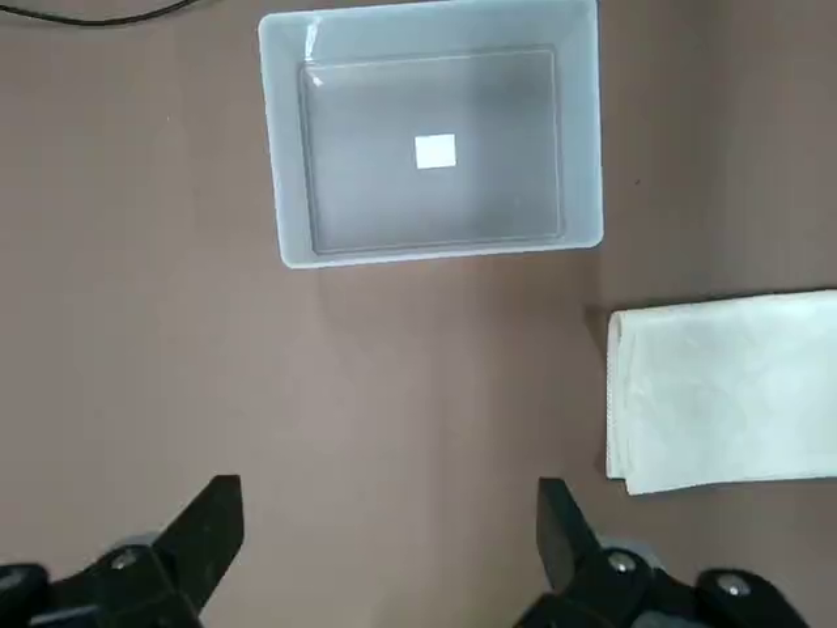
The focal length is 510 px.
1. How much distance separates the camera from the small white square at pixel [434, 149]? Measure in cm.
I'd estimate 59.1 cm.
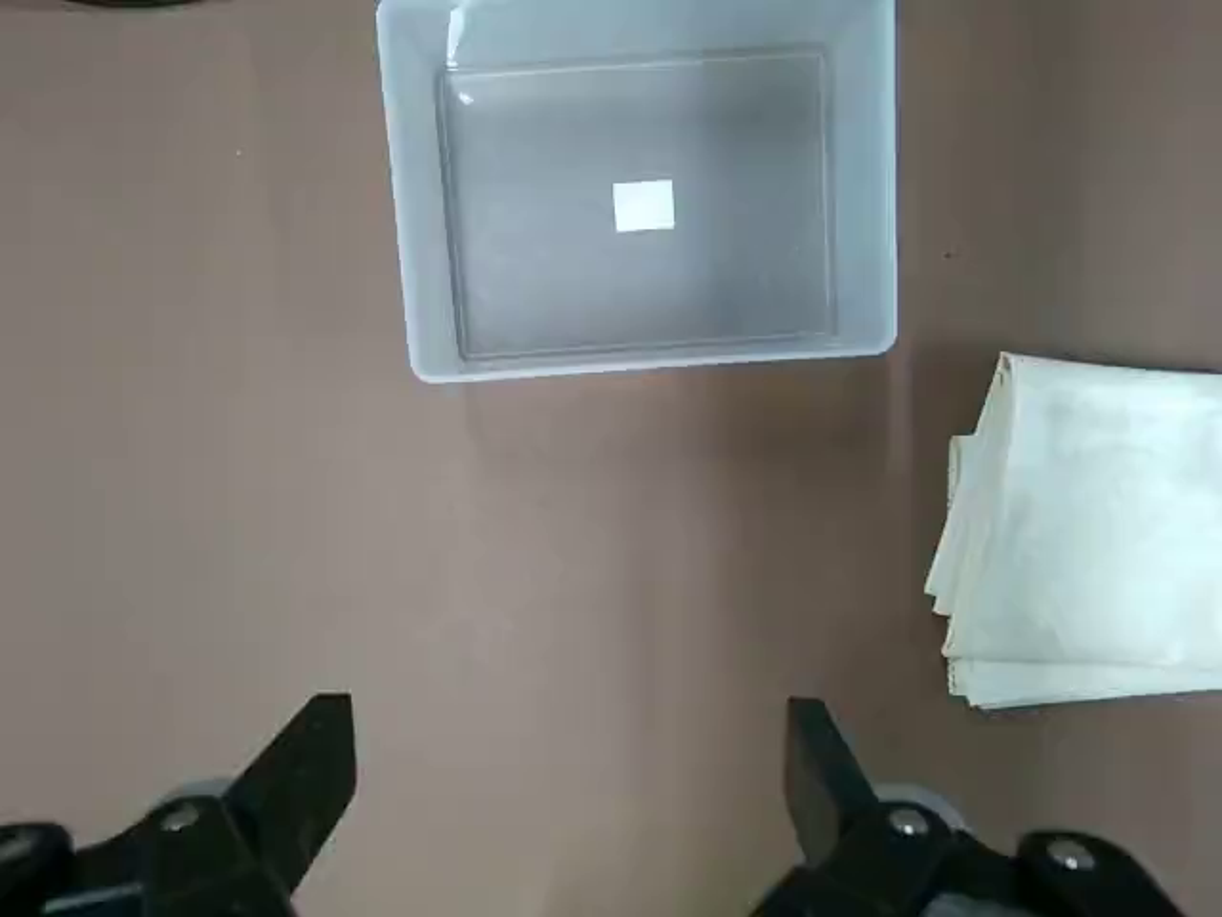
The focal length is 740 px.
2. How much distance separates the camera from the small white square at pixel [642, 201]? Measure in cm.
I'd estimate 57.1 cm.
